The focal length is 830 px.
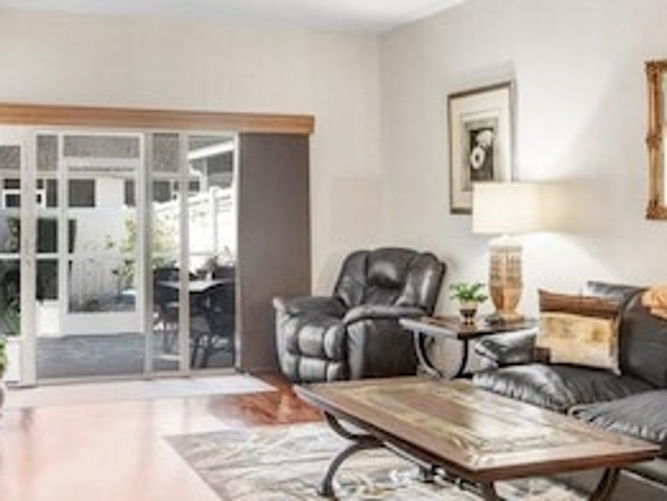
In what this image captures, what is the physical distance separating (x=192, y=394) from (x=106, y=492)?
2.05m

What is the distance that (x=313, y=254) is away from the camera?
22.5ft

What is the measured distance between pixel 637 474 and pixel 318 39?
14.4 ft

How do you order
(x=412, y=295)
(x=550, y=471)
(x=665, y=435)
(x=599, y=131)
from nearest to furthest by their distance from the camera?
(x=550, y=471) < (x=665, y=435) < (x=599, y=131) < (x=412, y=295)

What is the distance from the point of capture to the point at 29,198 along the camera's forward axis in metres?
5.76

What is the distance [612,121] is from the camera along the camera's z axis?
5014 mm

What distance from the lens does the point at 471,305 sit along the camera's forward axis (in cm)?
531

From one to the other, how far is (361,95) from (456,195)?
137cm

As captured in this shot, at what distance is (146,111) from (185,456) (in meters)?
2.87

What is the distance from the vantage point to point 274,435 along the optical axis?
4.73 metres

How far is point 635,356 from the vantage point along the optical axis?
436 cm

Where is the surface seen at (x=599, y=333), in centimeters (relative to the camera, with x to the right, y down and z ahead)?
(126, 39, 435)

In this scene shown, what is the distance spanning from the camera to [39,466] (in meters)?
4.02

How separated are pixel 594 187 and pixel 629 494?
2.03 metres

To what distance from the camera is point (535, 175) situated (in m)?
5.56

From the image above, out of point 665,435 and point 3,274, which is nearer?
point 665,435

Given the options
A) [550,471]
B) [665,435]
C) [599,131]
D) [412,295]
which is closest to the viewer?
[550,471]

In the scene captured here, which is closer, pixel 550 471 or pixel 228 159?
pixel 550 471

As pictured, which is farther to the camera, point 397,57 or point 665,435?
point 397,57

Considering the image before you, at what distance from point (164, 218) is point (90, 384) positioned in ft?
4.52

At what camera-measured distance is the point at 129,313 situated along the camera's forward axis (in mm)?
6247

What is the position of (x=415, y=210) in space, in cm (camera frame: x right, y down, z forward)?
(60, -32, 671)

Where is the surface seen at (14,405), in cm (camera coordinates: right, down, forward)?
(-212, 103, 527)
